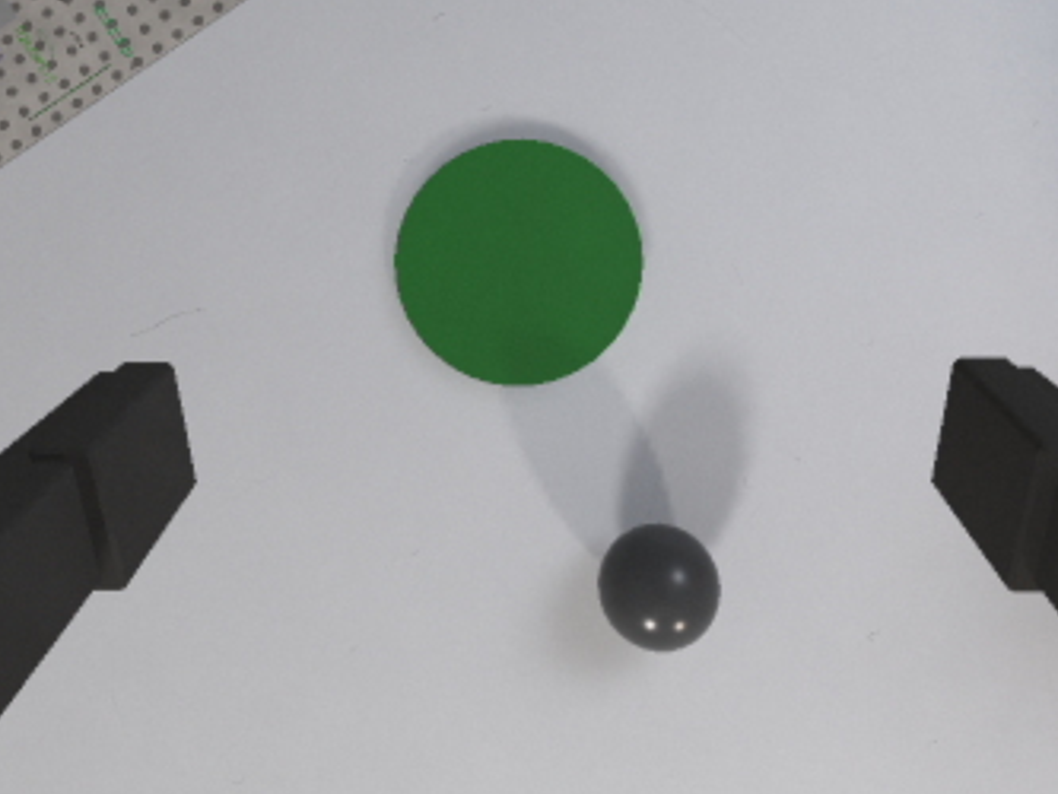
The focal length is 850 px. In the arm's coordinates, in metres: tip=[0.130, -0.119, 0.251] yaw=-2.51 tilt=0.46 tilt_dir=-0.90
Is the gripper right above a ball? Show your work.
Ball: at (659, 589)
Where the gripper would land: (567, 383)
Offset right in the picture ≈ 0.028 m
Offset up in the picture ≈ -0.061 m
Picture right, in the arm's axes = (cos(yaw), sin(yaw)) = (cos(-2.51), sin(-2.51)) = (-0.807, -0.590)
Picture up, in the arm's axes = (-sin(yaw), cos(yaw)) = (0.590, -0.807)
Move = offset right * picture right + offset up * picture up = 0.028 * (-0.807, -0.590) + (-0.061) * (0.590, -0.807) = (-0.059, 0.033) m
New position = tip + move = (0.130, -0.119) + (-0.059, 0.033) = (0.071, -0.086) m
Distance to move = sqrt((-0.059)^2 + 0.033^2) = 0.068 m
Lined up (within 0.02 m)? 0.068 >= 0.02, so no
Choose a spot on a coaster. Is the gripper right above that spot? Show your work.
Coaster: at (519, 262)
Where the gripper would land: (567, 383)
Offset right in the picture ≈ -0.017 m
Offset up in the picture ≈ 0.043 m
Picture right, in the arm's axes = (cos(yaw), sin(yaw)) = (cos(-2.51), sin(-2.51)) = (-0.807, -0.590)
Picture up, in the arm's axes = (-sin(yaw), cos(yaw)) = (0.590, -0.807)
Move = offset right * picture right + offset up * picture up = -0.017 * (-0.807, -0.590) + 0.043 * (0.590, -0.807) = (0.039, -0.025) m
New position = tip + move = (0.130, -0.119) + (0.039, -0.025) = (0.169, -0.144) m
Distance to move = sqrt(0.039^2 + (-0.025)^2) = 0.046 m
Lined up (within 0.02 m)? 0.046 >= 0.02, so no
